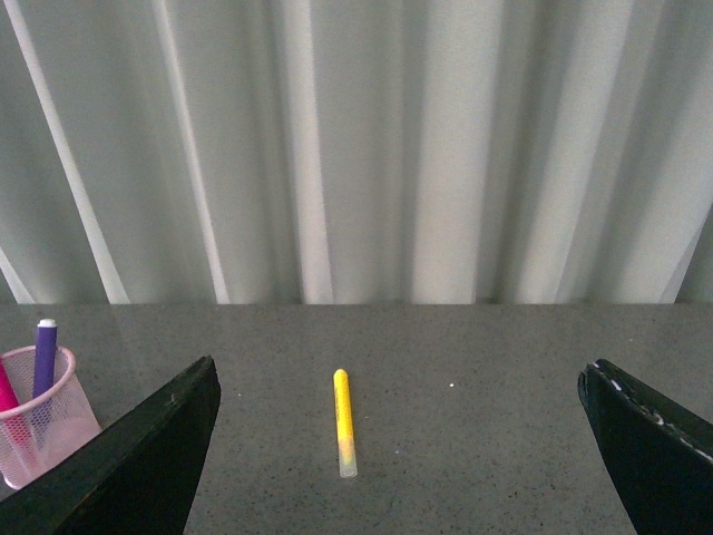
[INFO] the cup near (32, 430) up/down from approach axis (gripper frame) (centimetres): down by 22.0
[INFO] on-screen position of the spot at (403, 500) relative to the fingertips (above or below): below
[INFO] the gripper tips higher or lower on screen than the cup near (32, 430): higher
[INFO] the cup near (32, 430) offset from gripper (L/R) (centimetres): left by 27.2
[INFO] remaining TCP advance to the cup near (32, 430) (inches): 6.6
